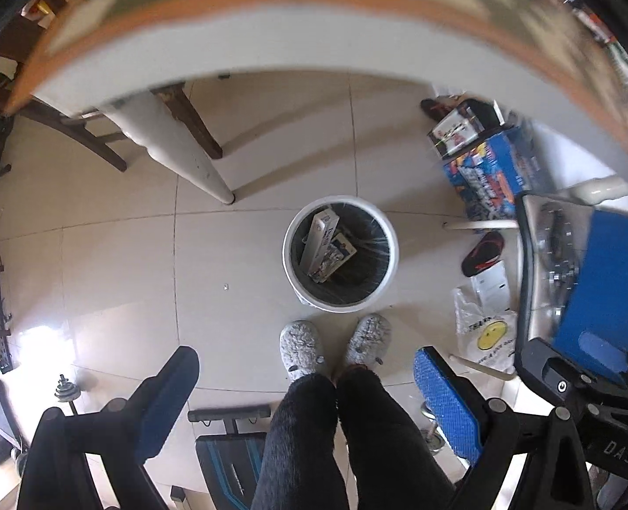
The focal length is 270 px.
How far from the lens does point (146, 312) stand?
78.2 cm

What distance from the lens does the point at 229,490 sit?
24.96 inches

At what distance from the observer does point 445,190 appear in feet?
2.880

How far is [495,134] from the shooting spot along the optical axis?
1.849 feet

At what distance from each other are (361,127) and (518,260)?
2.740 feet

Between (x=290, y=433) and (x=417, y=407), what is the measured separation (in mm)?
635

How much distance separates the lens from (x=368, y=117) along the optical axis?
2.839 ft

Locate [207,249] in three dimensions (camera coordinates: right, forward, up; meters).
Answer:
(-0.340, 0.809, 0.020)

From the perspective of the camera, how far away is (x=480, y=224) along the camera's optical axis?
65.7 centimetres

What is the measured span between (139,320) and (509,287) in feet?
4.679

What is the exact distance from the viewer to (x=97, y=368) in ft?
2.451

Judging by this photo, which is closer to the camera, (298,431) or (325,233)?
(298,431)

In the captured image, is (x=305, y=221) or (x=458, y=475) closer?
(x=305, y=221)

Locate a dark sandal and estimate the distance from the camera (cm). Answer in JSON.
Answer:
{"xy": [483, 254], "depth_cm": 86.0}

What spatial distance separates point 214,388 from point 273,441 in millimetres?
458

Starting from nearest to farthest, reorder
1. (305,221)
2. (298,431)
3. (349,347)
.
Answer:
(298,431)
(305,221)
(349,347)

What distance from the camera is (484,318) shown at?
76.4cm

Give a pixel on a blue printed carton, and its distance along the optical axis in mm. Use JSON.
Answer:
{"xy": [490, 174], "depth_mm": 659}

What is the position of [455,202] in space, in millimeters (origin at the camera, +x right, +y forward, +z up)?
(520, 880, 200)
